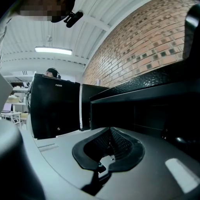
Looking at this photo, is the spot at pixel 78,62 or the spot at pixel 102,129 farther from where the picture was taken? The more distant is the spot at pixel 78,62.
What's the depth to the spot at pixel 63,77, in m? The camera is 2.56 m from the spot at pixel 63,77.
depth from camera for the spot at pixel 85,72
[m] The spot at pixel 85,72 sits about 2.28 m away.
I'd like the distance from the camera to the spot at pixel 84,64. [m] About 2.52 m.
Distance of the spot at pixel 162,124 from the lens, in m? Somewhere near 0.21 m.
